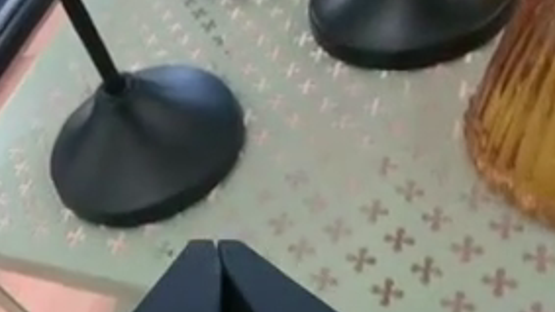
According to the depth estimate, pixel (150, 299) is 80 millimetres from the camera.
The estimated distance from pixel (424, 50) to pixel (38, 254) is 144 millimetres.
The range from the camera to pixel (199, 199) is 202 millimetres.
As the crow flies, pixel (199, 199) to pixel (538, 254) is 95 millimetres.
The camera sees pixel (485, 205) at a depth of 184 millimetres.
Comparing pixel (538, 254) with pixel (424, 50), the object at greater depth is pixel (424, 50).
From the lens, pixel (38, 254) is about 202 millimetres away.
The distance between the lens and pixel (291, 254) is 185 millimetres.
